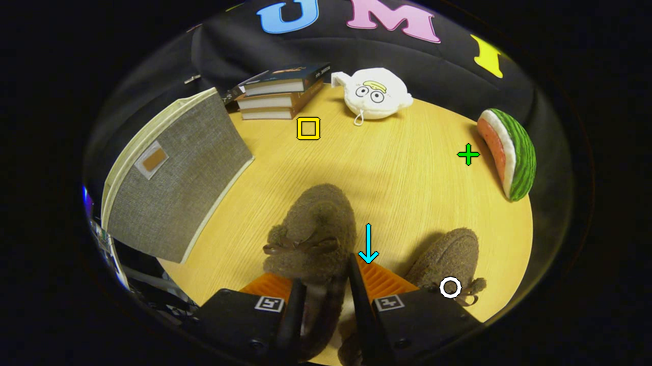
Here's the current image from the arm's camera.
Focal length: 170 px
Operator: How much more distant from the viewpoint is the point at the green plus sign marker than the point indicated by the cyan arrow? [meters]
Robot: 0.155
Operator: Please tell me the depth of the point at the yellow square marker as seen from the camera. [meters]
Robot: 0.333
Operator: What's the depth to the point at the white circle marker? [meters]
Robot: 0.096
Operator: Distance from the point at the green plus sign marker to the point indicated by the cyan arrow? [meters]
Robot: 0.363
